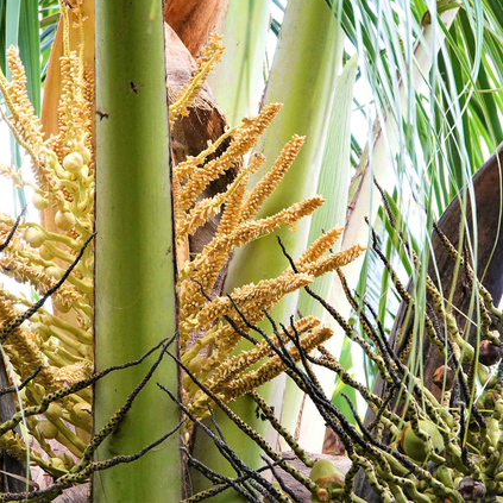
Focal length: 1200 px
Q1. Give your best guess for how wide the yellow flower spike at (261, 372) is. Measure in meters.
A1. 0.02 m

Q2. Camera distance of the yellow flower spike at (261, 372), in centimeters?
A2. 152 cm

